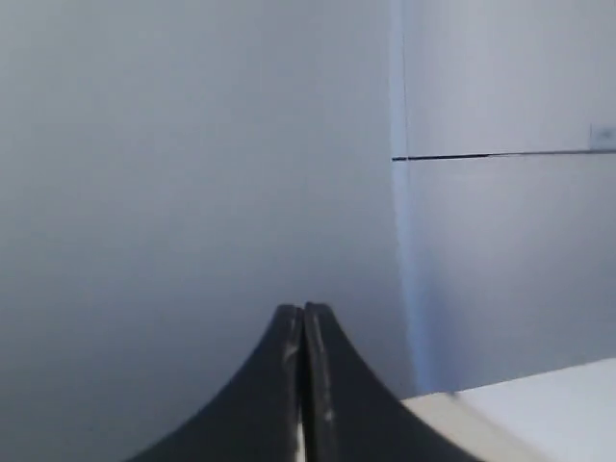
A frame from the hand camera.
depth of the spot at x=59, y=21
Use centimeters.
65
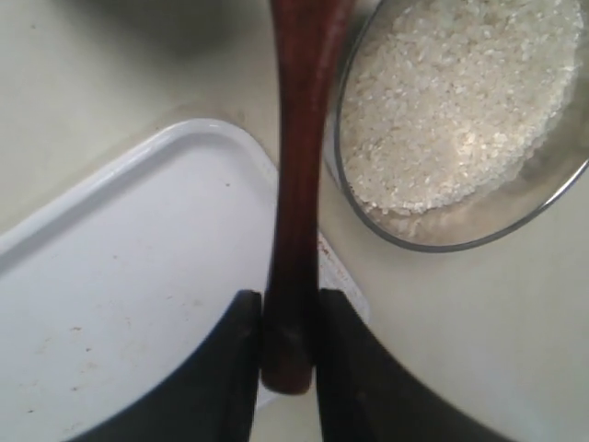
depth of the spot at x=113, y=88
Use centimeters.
19
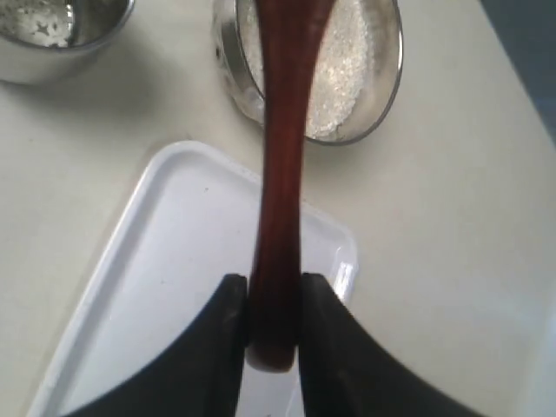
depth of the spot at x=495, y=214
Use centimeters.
52
